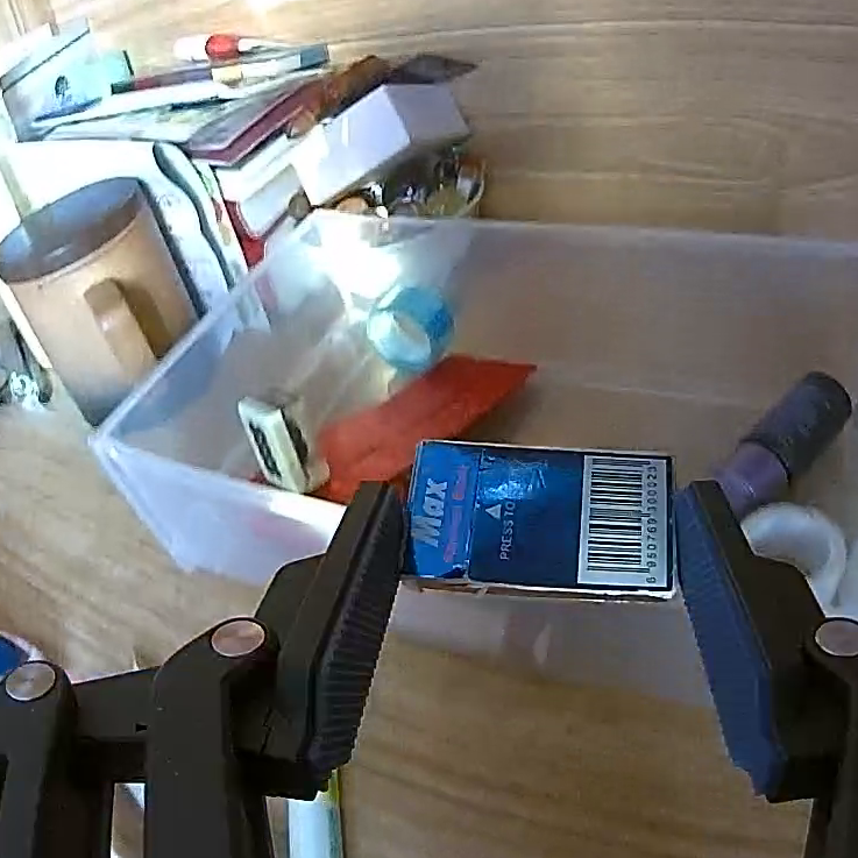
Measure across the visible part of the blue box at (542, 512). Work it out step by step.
Actual span ≈ 2.4 cm
Endpoints: (538, 590), (547, 448)
Span in the image = √((547 − 538)² + (590 − 448)²) = 142 px
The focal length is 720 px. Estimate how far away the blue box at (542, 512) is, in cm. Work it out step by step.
Distance from the camera = focal length × actual span / span in the image = 720 × 2.4 / 142 = 12.2 cm
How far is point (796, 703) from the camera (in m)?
0.067
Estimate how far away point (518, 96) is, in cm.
38.7
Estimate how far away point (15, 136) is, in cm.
32.7
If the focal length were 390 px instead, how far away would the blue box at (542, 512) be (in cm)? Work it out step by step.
Distance from the camera = focal length × actual span / span in the image = 390 × 2.4 / 142 = 6.6 cm
